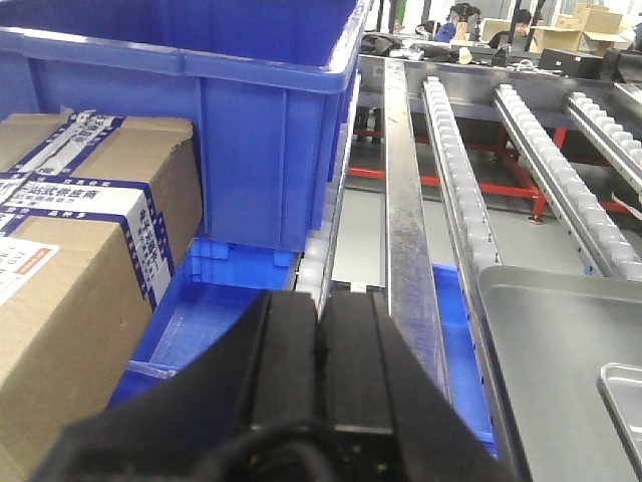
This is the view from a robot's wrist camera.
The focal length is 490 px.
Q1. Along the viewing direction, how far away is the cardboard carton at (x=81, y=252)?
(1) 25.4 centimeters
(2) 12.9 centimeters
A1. 1

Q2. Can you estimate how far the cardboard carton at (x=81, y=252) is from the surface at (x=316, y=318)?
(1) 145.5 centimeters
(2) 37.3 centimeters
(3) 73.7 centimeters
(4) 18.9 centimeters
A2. 4

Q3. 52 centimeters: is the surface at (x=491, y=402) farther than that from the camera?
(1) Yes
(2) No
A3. 2

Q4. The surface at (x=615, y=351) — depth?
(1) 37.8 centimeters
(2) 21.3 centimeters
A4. 1

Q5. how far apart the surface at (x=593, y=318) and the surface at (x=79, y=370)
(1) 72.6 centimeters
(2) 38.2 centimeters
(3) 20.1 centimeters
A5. 2

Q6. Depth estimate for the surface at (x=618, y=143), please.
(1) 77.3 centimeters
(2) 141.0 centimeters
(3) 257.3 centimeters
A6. 1

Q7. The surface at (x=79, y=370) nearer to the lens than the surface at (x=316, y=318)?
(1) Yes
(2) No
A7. 2

